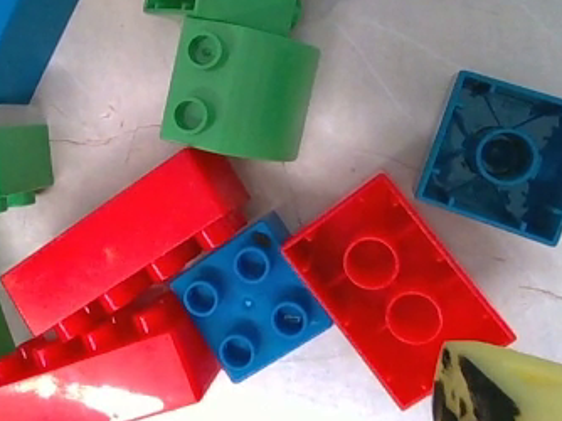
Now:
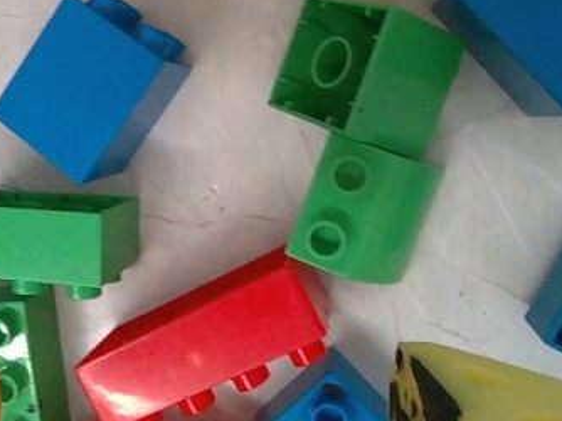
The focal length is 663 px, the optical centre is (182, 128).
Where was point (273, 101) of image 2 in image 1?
[147, 7]
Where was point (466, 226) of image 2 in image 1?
[348, 103]
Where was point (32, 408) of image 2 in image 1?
out of view
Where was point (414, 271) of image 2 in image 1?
[307, 151]
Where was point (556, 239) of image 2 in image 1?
[433, 102]
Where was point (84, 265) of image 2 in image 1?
out of view
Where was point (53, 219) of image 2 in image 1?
out of view
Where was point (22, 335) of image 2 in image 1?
out of view
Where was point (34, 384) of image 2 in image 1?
out of view
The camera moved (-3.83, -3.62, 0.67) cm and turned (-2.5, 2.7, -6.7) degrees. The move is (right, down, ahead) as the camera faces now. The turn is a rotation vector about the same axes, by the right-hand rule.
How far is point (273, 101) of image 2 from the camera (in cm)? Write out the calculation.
Same point in image 1: (147, 7)
Lens distortion: small
Corrected for the turn = (147, 7) rotated by (2.5, -2.7, 6.7) degrees = (131, -29)
Shift in x = 131 - 273 = -142 px
Pixels from centre = 131 - 182 = -51 px
Depth = (focal length × move right - pixels from centre × move ahead) / shift = (663 × (-3.83) - (-51) × 0.67) / (-142) = (-2539.29 - (-34.17)) / (-142) = -2505.12 / (-142) = 17.6 cm
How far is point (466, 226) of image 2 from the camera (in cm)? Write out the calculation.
Same point in image 1: (348, 103)
Lens distortion: small
Corrected for the turn = (348, 103) rotated by (2.5, -2.7, 6.7) degrees = (319, 92)
Shift in x = 319 - 466 = -147 px
Pixels from centre = 319 - 182 = 137 px
Depth = (focal length × move right - pixels from centre × move ahead) / shift = (663 × (-3.83) - 137 × 0.67) / (-147) = (-2539.29 - 91.79) / (-147) = -2631.08 / (-147) = 17.9 cm
